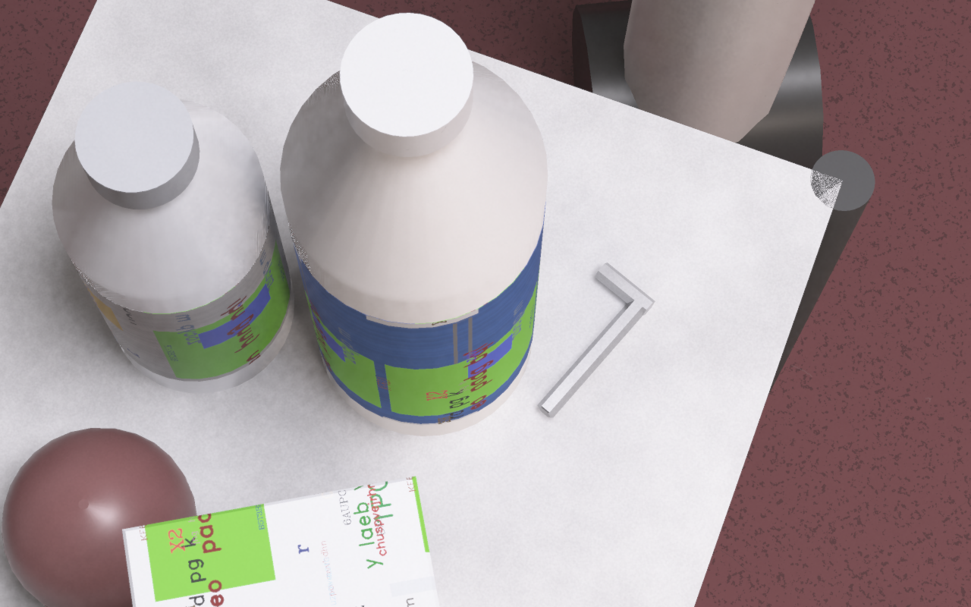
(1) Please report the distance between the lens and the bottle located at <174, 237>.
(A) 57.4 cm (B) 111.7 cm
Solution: A
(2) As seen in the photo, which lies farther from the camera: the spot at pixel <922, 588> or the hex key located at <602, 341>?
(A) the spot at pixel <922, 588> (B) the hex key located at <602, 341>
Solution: A
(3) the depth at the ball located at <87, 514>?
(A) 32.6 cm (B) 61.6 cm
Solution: B
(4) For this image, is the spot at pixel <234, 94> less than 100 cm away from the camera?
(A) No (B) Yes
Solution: B
